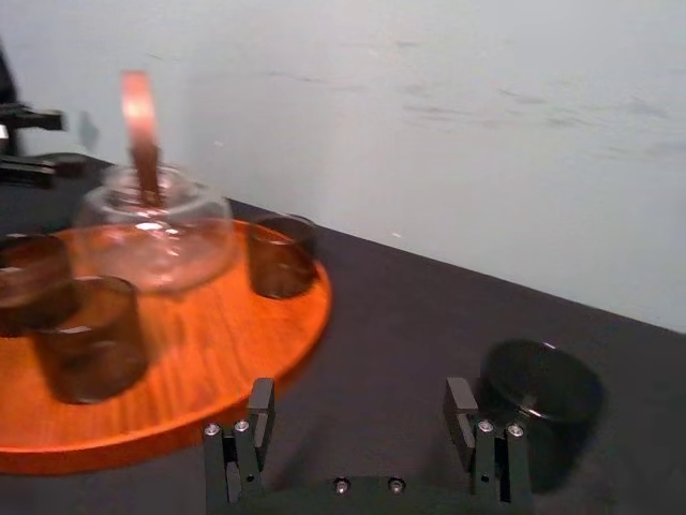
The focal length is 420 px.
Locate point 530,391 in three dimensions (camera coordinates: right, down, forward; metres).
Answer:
(0.119, 0.082, 0.270)

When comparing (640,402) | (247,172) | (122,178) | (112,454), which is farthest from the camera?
(247,172)

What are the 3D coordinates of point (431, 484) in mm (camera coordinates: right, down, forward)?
(48, 123, 235)

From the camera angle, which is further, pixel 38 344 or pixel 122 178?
pixel 122 178

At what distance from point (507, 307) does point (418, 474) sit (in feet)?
0.695

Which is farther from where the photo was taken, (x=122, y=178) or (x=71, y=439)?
(x=122, y=178)

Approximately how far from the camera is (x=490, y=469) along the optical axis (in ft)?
0.462

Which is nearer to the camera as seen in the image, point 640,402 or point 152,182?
point 640,402

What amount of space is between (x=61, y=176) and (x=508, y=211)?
1.374ft

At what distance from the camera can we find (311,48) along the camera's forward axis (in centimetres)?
48.3

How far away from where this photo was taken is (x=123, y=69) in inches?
26.29

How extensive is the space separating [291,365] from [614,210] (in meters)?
0.320

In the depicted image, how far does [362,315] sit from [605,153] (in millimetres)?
258

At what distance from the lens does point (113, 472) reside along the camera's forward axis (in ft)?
0.758

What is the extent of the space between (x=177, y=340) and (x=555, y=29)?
1.334 feet

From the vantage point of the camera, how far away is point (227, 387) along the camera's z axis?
0.288 metres

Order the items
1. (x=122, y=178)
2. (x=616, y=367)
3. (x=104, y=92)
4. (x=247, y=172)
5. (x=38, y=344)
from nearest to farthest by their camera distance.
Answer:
(x=38, y=344) < (x=616, y=367) < (x=122, y=178) < (x=247, y=172) < (x=104, y=92)

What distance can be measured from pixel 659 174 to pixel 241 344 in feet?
1.233

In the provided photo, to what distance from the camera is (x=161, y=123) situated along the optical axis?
66.8 cm

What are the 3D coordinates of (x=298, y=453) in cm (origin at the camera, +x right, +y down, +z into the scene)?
(-2.8, 11.2, 24.9)

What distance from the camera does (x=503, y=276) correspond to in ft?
1.507

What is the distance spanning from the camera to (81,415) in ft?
0.860

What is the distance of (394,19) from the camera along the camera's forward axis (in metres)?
0.423
